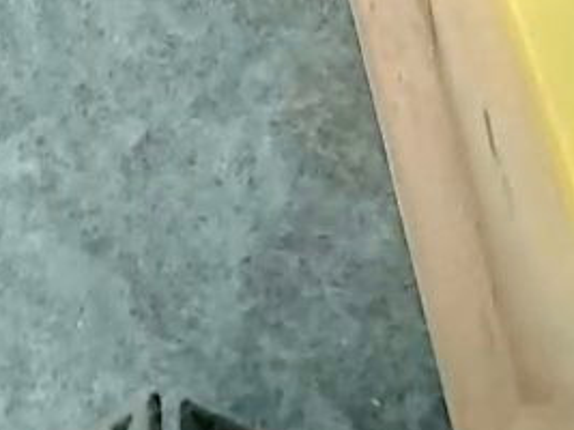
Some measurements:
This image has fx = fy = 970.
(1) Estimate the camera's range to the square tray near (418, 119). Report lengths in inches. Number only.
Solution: 5.7
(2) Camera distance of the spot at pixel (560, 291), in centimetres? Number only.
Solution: 13.8
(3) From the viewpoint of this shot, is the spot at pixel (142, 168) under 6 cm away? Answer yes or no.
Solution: no
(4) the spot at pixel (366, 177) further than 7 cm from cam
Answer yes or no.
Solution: yes
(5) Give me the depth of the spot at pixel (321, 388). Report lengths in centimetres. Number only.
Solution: 13.7
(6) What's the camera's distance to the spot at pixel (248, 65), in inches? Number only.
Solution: 6.0
